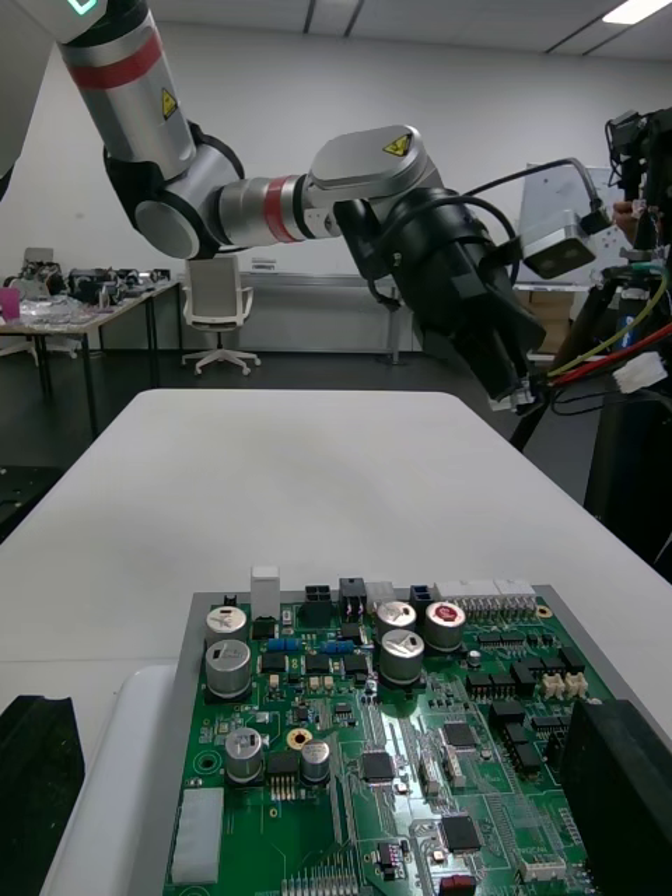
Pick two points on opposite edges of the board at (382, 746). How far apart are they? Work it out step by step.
Actual size ≈ 13.2 cm
Endpoints: (188, 746), (548, 746)
Size in pixels = 548 - 188 = 360 px
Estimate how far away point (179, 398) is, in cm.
119.5
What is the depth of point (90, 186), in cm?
476.8
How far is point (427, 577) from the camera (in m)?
0.563
